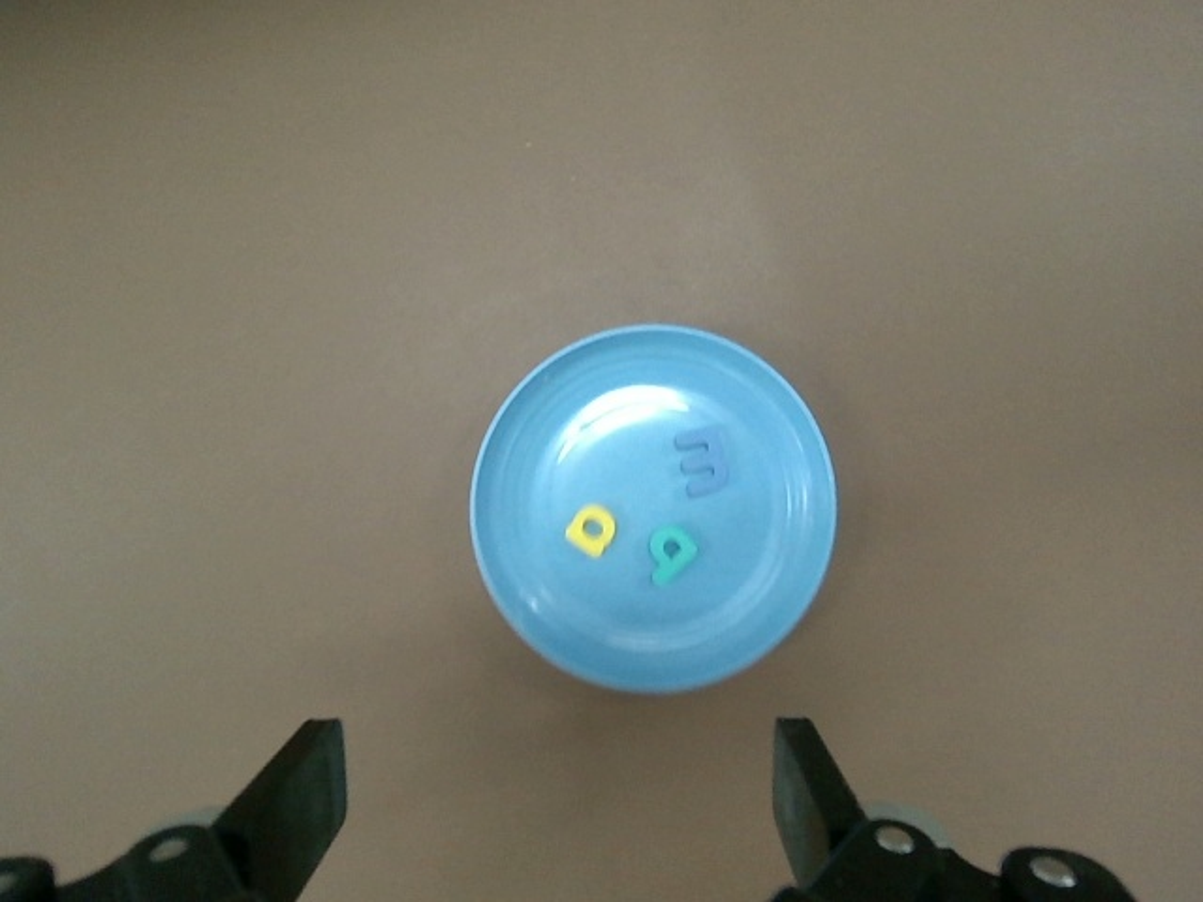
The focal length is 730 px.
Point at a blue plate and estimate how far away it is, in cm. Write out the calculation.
Location: (653, 480)
Edge pixels: (524, 638), (783, 379)
Apparent size = sqrt((783 - 524)^2 + (638 - 379)^2) = 366 px
Actual size ≈ 19.8 cm
Distance = focal length * actual size / apparent size = 730 * 19.8 / 366 = 39.5 cm
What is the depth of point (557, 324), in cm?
41.4
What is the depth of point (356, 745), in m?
0.414
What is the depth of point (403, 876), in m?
0.416
